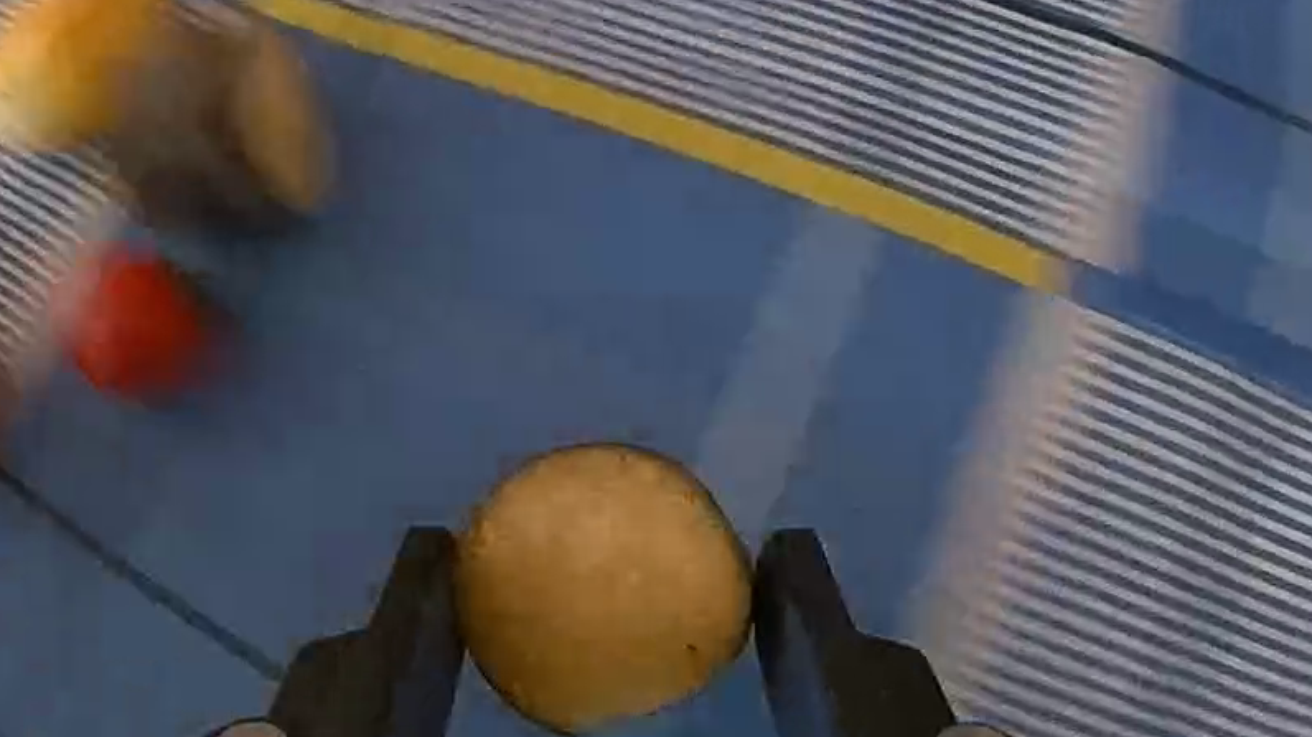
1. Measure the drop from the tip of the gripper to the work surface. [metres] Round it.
I'd estimate 0.02 metres.
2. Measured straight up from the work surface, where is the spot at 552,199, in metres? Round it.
It's 0.00 metres up.
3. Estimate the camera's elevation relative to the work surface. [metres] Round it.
The camera is at 0.15 metres.
